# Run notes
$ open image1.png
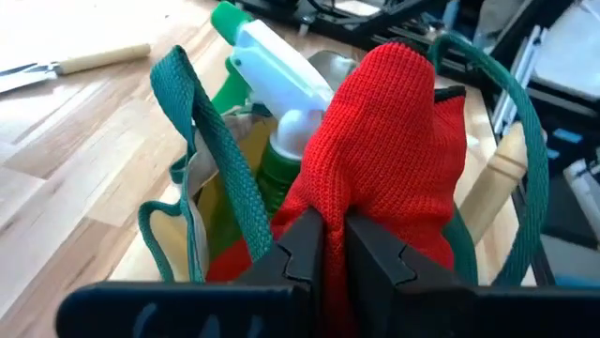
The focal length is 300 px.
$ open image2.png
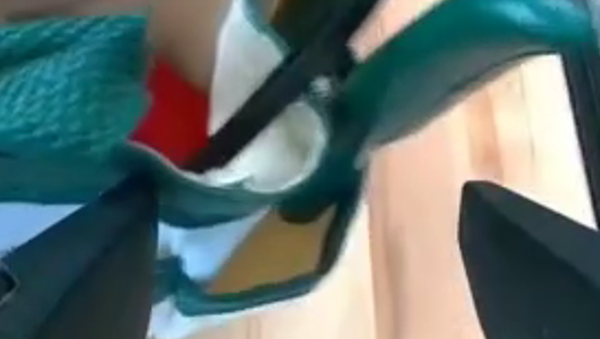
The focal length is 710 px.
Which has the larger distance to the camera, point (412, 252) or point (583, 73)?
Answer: Point (583, 73)
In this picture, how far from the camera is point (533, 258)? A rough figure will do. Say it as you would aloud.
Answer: Nine centimetres
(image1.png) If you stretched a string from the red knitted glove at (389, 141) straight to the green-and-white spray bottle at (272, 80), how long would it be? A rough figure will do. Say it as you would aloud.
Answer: Eight centimetres
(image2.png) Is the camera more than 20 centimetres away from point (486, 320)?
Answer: No
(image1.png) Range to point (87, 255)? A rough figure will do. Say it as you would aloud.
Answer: Twenty-two centimetres
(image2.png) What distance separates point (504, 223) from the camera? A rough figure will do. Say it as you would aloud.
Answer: Nine centimetres
